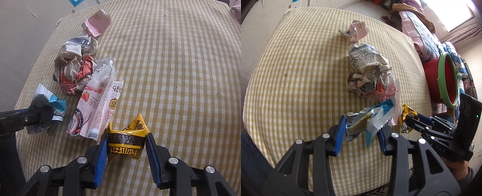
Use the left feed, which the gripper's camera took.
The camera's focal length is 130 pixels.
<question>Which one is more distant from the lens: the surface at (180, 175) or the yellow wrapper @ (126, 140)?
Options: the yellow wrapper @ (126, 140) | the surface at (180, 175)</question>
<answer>the yellow wrapper @ (126, 140)</answer>
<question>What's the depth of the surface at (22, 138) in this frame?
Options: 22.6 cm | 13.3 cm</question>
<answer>22.6 cm</answer>
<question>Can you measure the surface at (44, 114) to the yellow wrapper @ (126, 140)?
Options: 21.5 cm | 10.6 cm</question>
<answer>10.6 cm</answer>
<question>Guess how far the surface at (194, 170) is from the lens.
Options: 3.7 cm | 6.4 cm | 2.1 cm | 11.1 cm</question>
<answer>6.4 cm</answer>
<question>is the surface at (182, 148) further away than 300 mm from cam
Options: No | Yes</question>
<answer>No</answer>
